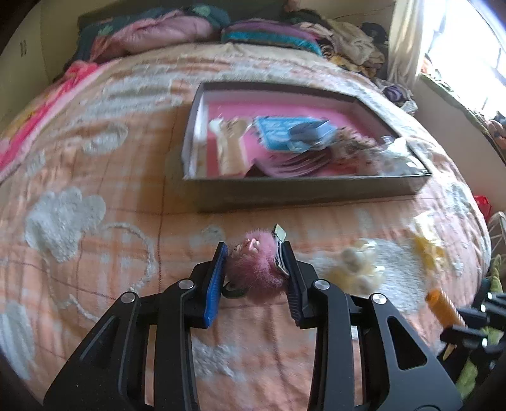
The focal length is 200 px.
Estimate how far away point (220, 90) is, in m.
0.276
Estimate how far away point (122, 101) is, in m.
0.281
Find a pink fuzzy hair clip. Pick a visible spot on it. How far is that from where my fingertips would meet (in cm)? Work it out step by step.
Where the fingertips would meet: pixel (251, 252), depth ≈ 13.1 cm
Pink fuzzy hair clip: pixel (255, 273), depth ≈ 9.0 cm
Ahead = object depth − fingertip depth = 9.0 − 13.1 = -4.1 cm
Right of the fingertips ≈ 0.2 cm
Down from the fingertips ≈ 0.0 cm
Straight-line distance = √(ahead² + right² + down²) = √((-4.1)² + 0.2² + 0.0²) = 4.1 cm
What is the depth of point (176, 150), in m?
0.199
